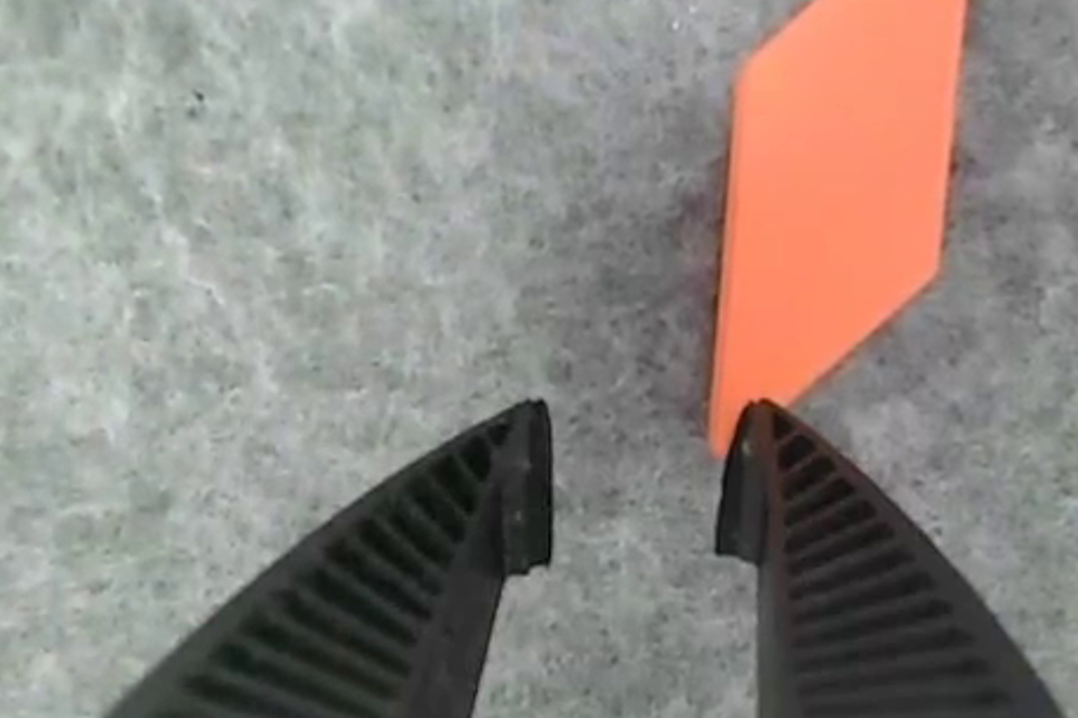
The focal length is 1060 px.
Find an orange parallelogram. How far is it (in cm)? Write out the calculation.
Pixel: (843, 107)
Edge pixels: (731, 150), (946, 173)
Size in pixels = sqrt((946 - 731)^2 + (173 - 150)^2) = 216 px
Real size: about 2.6 cm
Depth = focal length * real size / size in pixels = 1060 * 2.6 / 216 = 12.8 cm
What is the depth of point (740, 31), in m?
0.132
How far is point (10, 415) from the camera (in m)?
0.135
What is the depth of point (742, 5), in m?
0.131
